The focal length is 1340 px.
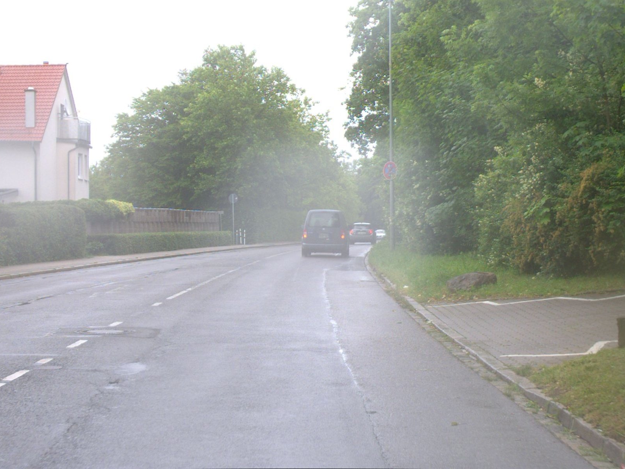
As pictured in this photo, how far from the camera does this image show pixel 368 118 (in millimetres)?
69528

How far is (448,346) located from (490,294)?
6665 millimetres

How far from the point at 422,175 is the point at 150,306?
57.2ft

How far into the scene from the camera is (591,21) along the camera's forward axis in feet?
70.0

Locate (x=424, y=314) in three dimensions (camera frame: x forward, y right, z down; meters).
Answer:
(20.86, 1.73, 1.24)

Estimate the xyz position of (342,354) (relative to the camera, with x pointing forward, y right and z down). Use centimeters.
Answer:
(1489, 33, 133)

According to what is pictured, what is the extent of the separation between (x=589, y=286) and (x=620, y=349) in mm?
7906

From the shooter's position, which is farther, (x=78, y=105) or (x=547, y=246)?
(x=78, y=105)

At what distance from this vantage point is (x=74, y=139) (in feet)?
233

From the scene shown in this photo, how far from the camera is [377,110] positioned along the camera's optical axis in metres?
68.7

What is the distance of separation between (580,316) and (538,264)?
6701mm

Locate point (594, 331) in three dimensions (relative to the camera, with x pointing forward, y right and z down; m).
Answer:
(16.65, 3.50, 1.19)

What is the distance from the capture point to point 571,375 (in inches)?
474

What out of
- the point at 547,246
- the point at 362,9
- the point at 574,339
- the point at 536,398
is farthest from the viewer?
the point at 362,9

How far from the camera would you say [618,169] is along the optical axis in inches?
850

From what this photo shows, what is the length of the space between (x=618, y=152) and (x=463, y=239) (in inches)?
557

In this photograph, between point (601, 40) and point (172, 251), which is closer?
point (601, 40)

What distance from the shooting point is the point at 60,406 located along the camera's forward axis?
10543 millimetres

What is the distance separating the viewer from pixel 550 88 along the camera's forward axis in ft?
90.7

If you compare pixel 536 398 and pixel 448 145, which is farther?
pixel 448 145

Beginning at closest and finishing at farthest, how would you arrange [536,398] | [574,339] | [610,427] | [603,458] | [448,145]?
[603,458] → [610,427] → [536,398] → [574,339] → [448,145]

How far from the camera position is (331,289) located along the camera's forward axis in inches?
1096

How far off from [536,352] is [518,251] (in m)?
11.3
